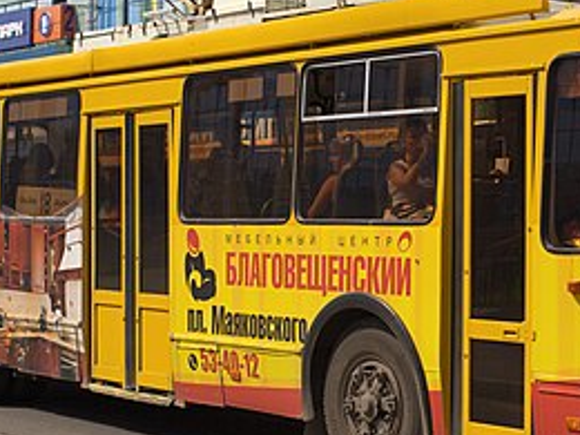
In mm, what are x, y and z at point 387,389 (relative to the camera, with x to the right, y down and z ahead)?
(583, 1032, 9475)

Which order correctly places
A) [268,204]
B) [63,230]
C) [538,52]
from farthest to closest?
1. [63,230]
2. [268,204]
3. [538,52]

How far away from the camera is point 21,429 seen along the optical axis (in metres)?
12.6

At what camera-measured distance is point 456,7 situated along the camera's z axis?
9126mm

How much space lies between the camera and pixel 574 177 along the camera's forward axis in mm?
8235

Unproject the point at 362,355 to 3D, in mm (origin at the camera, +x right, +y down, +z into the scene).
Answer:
(445, 849, 9696)

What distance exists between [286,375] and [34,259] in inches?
144

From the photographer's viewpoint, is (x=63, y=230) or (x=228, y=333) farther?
(x=63, y=230)

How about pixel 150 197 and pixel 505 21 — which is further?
pixel 150 197

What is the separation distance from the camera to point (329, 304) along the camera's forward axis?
9.86m

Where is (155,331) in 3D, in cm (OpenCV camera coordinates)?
(-98, 83, 1167)

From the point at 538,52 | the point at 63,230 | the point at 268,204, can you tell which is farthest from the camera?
the point at 63,230

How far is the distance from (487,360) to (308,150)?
83.5 inches

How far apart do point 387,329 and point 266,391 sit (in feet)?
4.24

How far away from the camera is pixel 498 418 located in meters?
8.63

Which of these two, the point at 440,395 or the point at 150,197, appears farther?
the point at 150,197

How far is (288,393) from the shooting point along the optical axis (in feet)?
33.5

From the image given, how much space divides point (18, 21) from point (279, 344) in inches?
1995

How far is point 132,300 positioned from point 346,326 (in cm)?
252

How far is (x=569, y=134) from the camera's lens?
8.27 m

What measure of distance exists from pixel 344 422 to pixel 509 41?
2.65 meters

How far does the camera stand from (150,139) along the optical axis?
1178 cm

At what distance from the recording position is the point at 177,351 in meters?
11.4
